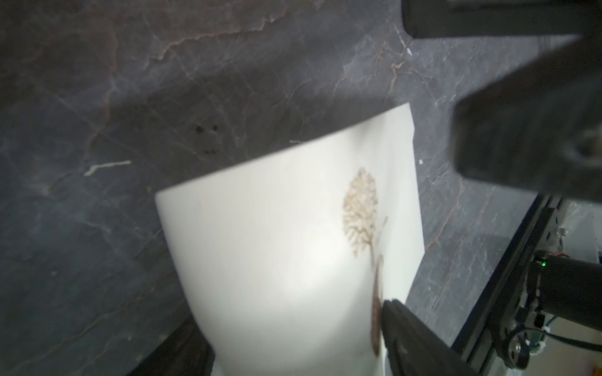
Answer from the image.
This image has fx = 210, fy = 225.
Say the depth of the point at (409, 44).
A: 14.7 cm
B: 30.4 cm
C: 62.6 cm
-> A: 14.7 cm
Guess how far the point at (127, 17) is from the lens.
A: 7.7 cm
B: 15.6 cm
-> A: 7.7 cm
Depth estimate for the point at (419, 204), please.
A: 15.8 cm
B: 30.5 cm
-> A: 15.8 cm
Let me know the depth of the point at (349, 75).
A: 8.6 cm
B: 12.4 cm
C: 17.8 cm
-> B: 12.4 cm
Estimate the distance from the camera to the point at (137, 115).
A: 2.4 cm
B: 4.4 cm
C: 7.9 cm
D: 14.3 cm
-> C: 7.9 cm
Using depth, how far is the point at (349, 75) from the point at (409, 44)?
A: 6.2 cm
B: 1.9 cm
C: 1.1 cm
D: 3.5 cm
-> A: 6.2 cm
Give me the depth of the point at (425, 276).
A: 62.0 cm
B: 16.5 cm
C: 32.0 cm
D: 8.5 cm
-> B: 16.5 cm
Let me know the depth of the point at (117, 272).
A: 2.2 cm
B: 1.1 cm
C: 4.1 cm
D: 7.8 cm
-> D: 7.8 cm
